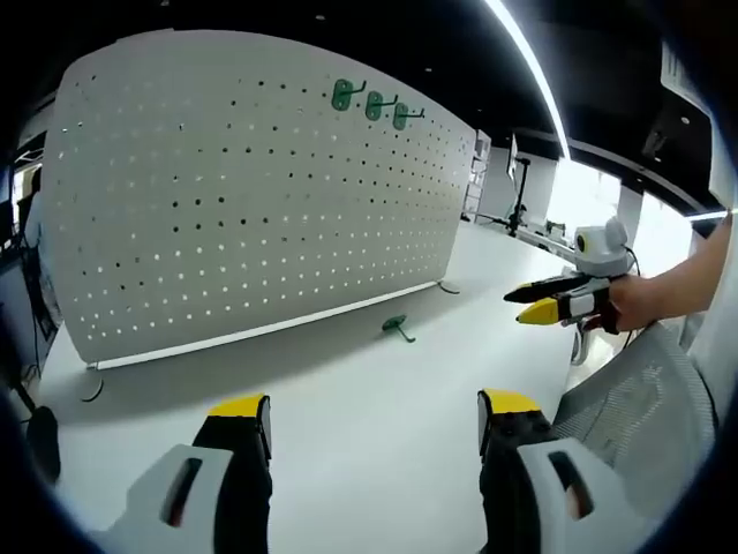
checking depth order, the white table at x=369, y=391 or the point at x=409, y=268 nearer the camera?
the white table at x=369, y=391
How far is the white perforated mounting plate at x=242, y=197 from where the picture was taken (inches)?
roughly 8.8in
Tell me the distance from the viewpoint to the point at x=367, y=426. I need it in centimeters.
roughly 21.2cm
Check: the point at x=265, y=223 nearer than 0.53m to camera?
yes
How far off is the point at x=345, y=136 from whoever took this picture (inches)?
roughly 10.5in
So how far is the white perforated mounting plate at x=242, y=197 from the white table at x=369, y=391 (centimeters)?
roughly 25.3cm
